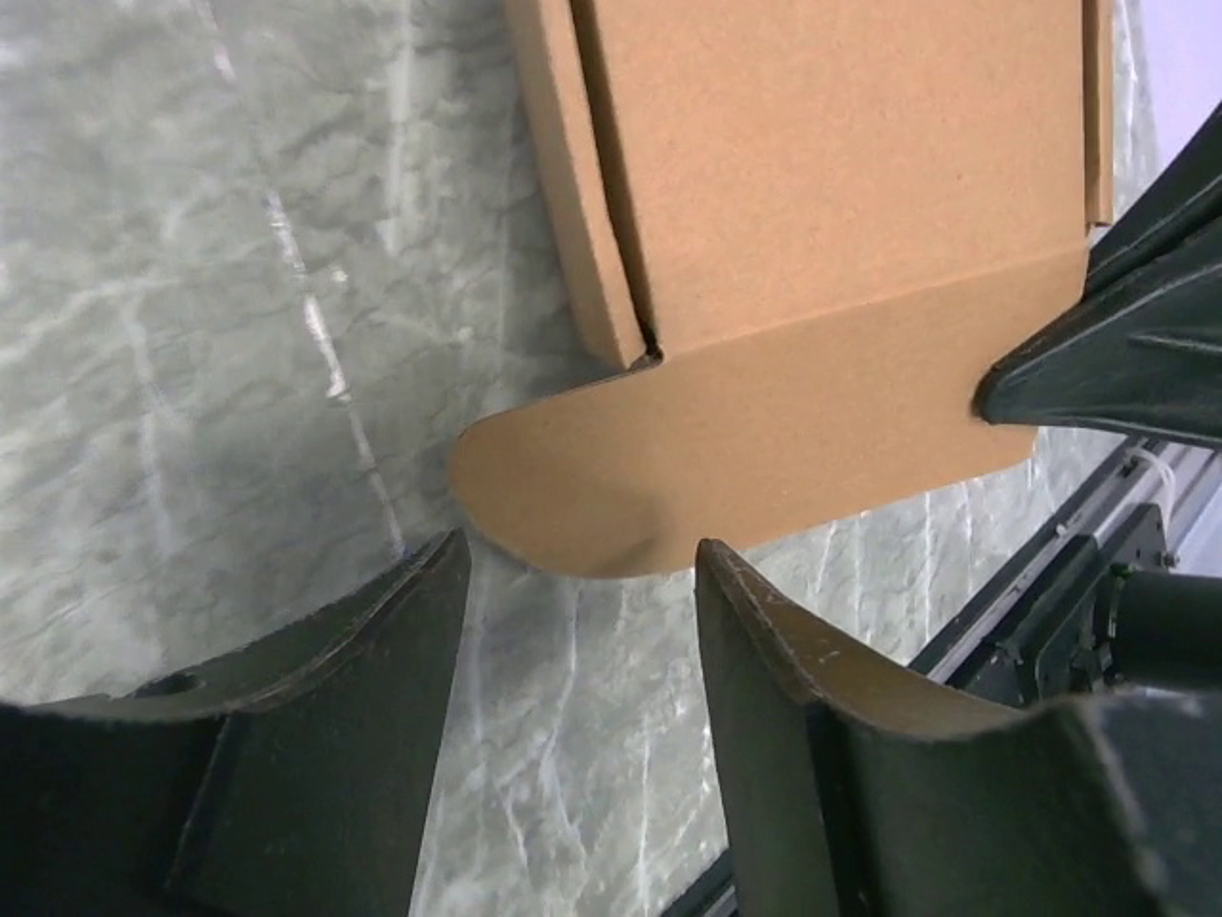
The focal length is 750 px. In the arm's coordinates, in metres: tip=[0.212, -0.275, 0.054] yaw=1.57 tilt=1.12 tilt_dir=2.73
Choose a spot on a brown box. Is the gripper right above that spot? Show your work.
Brown box: at (821, 205)
Spot straight below the gripper: (514, 548)
Offset right in the image ≈ 0.031 m
Offset up in the image ≈ 0.069 m
Image right, in the arm's axes = (cos(yaw), sin(yaw)) = (cos(1.57), sin(1.57)) = (0.001, 1.000)
Image up, in the arm's axes = (-sin(yaw), cos(yaw)) = (-1.000, 0.001)
Move = offset right × image right + offset up × image up = 0.031 × (0.001, 1.000) + 0.069 × (-1.000, 0.001) = (-0.069, 0.031) m
Goal = tip + move = (0.212, -0.275) + (-0.069, 0.031) = (0.143, -0.244) m
Length of the move = √((-0.069)² + 0.031²) = 0.076 m
Lined up (within 0.02 m)? 0.076 ≥ 0.02, so no
